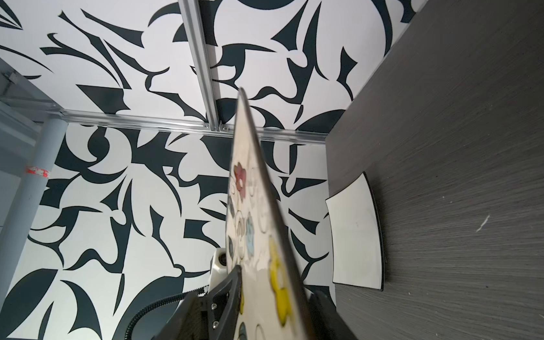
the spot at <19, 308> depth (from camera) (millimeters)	533
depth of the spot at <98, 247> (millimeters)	615
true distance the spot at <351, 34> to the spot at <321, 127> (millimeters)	338
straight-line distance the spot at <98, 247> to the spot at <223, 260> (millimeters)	556
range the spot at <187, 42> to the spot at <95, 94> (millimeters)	394
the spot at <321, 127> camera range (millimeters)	793
